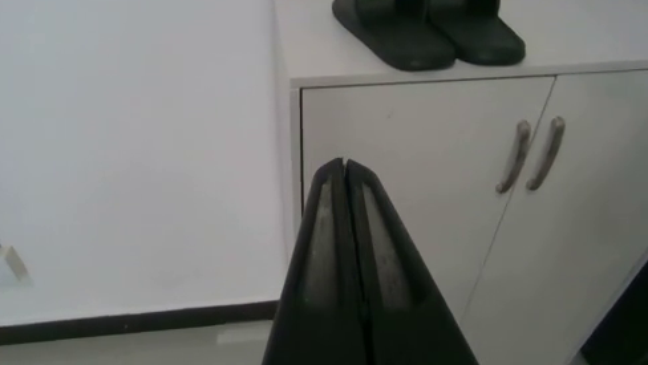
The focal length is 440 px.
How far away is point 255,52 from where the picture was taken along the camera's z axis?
593 millimetres

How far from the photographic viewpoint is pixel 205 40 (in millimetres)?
577

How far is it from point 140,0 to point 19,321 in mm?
698

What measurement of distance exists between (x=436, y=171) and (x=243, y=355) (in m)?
0.640

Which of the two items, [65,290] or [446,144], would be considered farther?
[65,290]

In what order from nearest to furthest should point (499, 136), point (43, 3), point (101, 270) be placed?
point (499, 136), point (43, 3), point (101, 270)

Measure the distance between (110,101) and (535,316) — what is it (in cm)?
68.3

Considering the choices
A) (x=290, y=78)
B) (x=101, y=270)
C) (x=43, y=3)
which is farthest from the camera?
(x=101, y=270)

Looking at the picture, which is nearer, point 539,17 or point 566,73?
point 566,73

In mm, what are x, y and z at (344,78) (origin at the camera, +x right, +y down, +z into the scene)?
(15, -83, 351)

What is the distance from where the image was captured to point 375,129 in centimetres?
38.7

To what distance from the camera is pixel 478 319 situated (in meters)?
0.621

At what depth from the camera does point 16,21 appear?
524 millimetres

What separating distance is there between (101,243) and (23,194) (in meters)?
0.147

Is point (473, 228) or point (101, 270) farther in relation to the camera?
point (101, 270)

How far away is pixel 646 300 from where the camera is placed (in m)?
0.735

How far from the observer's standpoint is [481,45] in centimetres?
37.7

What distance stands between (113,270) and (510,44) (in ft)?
2.432

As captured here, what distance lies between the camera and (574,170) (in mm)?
466

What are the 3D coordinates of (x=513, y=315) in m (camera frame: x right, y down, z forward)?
(0.270, 0.191, 0.626)

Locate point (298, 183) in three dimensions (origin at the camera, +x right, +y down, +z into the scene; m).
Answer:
(-0.025, 0.001, 0.399)

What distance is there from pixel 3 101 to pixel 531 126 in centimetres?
65.8

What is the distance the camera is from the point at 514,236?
0.517 metres
